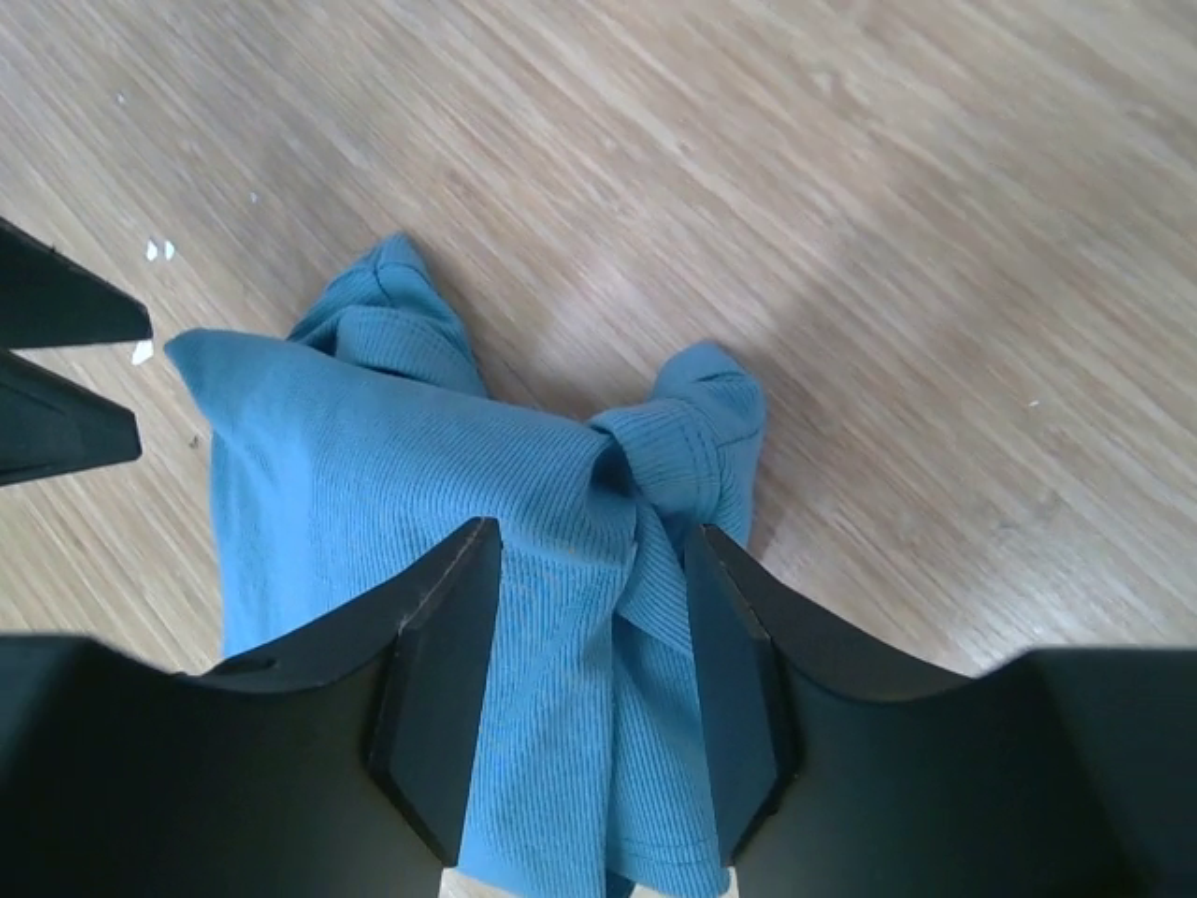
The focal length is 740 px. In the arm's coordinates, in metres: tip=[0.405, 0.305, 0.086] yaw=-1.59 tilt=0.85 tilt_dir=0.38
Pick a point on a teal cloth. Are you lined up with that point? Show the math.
Teal cloth: at (360, 434)
Spot straight below the gripper: (631, 515)
Error right in the image ~ -0.069 m
Error up in the image ~ 0.017 m
Image right, in the arm's axes = (cos(yaw), sin(yaw)) = (cos(-1.59), sin(-1.59)) = (-0.019, -1.000)
Image up, in the arm's axes = (-sin(yaw), cos(yaw)) = (1.000, -0.019)
Move = error right * image right + error up * image up = -0.069 * (-0.019, -1.000) + 0.017 * (1.000, -0.019) = (0.018, 0.069) m
Target = tip + move = (0.405, 0.305) + (0.018, 0.069) = (0.423, 0.374) m
Distance to move = sqrt(0.018**2 + 0.069**2) = 0.071 m
Lined up (within 0.02 m)? 0.071 >= 0.02, so no
